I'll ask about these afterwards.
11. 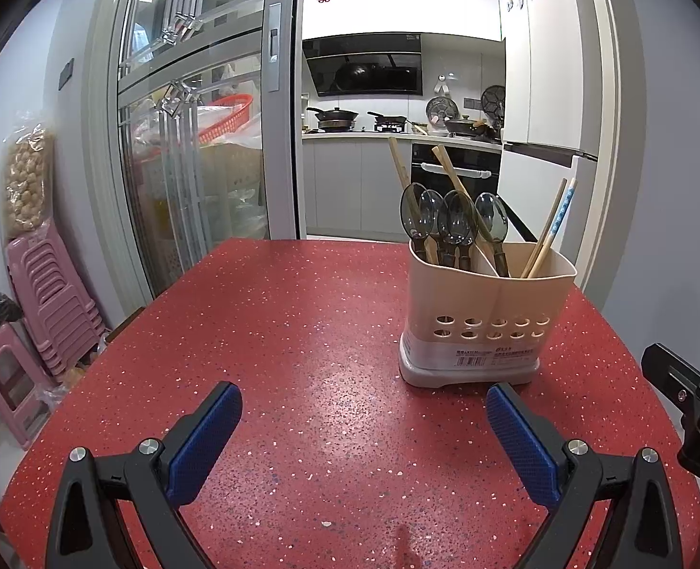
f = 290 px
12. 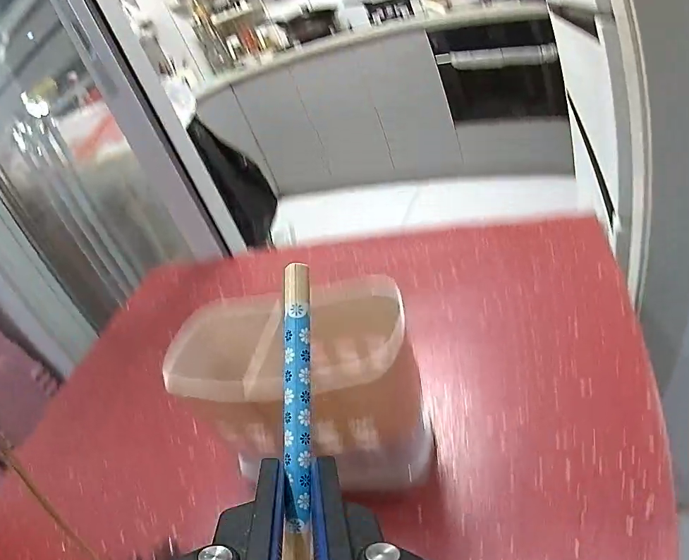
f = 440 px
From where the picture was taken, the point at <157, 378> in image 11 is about 27.8 centimetres away.
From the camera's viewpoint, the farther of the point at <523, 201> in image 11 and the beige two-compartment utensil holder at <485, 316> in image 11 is the point at <523, 201> in image 11.
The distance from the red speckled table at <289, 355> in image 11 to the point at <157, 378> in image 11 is 16.6 centimetres.
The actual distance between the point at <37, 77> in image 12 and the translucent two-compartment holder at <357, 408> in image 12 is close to 82.0 centimetres.
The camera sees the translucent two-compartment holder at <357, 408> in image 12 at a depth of 24.3 centimetres.
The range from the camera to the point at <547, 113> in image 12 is 162.4 centimetres.
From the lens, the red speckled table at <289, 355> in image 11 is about 32.2 centimetres away.
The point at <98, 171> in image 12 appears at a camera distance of 82.4 centimetres.
